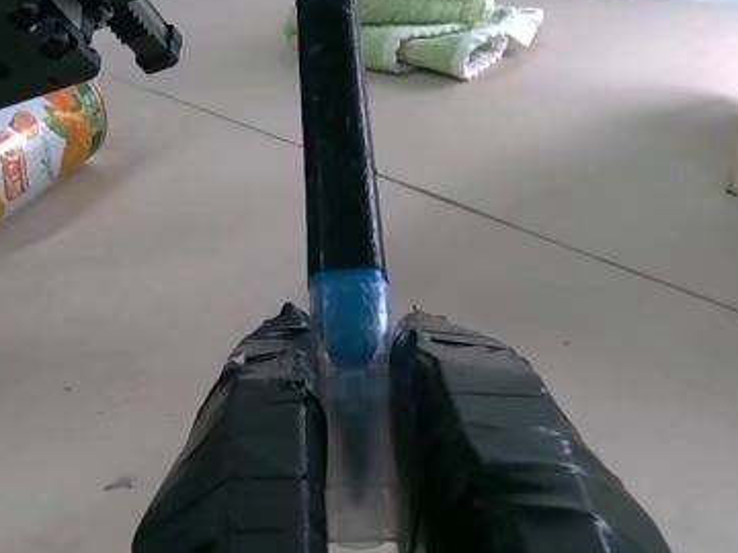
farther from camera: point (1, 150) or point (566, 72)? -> Point (566, 72)
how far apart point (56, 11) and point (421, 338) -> Roughly 107 mm
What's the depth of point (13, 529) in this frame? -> Roughly 208 mm
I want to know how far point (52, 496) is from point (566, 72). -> Roughly 384 mm
